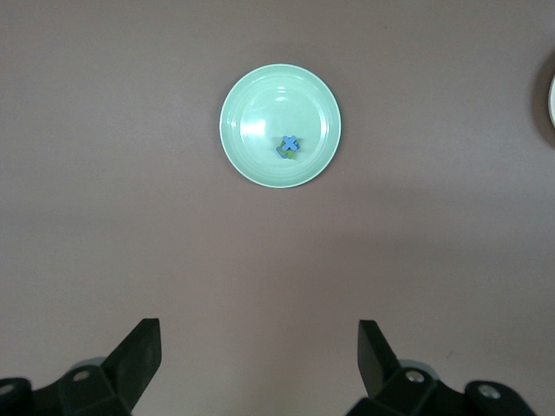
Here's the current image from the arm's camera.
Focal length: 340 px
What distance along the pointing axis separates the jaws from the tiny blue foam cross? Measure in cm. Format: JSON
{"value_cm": 40.8}
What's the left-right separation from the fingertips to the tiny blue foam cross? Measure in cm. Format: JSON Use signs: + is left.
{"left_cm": -2.6}
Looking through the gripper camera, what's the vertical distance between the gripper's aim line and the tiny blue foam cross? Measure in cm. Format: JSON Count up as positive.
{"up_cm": 14.5}
